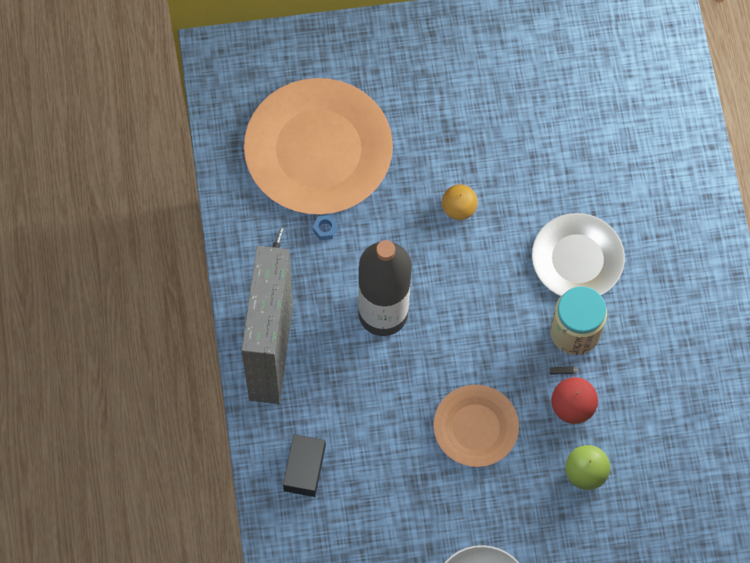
(1) Distance from the box seen at column 268, row 324 to the plate seen at column 578, row 254?
Solution: about 0.64 metres
(2) How far away does pixel column 324, row 349 sit from the point where this was shot?
Solution: about 3.75 metres
(3) What's the straight distance from pixel column 192, row 223 over to pixel column 322, row 223?
Solution: about 1.00 metres
(4) In this picture, how far from the camera is the plate seen at column 578, row 254?
Solution: about 3.82 metres
(5) the box seen at column 268, row 324 further than 1.8 metres from cam
(Y/N)
Solution: Y
(6) Along the viewing direction, how far away is pixel column 322, row 223?
Solution: about 3.83 metres
